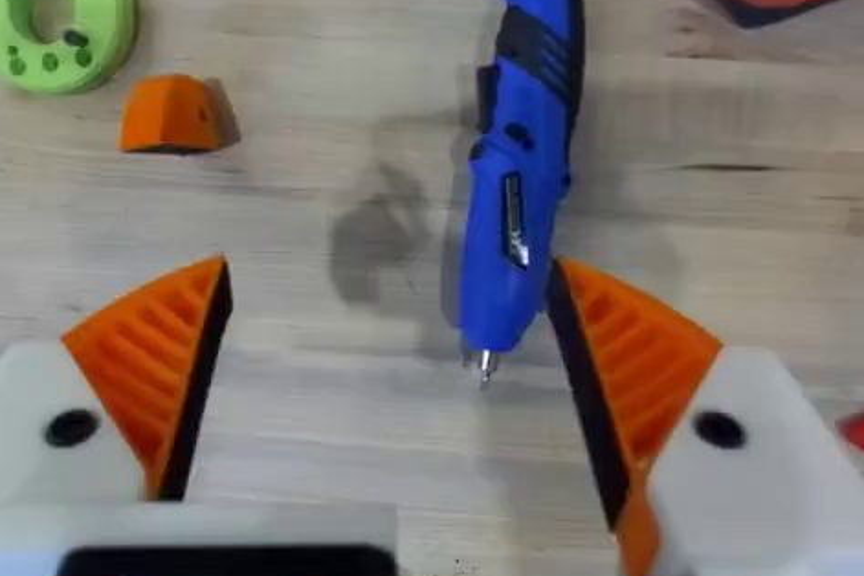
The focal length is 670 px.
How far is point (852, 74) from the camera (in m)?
0.362
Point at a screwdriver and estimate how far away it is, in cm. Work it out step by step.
Position in the image: (521, 169)
Opposite edges: (468, 164), (570, 177)
Apparent size = √((570 − 468)² + (177 − 164)²) = 103 px
Physical size ≈ 5.3 cm
Depth = focal length × physical size ÷ apparent size = 670 × 5.3 ÷ 103 = 34.5 cm
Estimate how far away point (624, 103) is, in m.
0.371
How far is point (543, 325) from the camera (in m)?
0.390
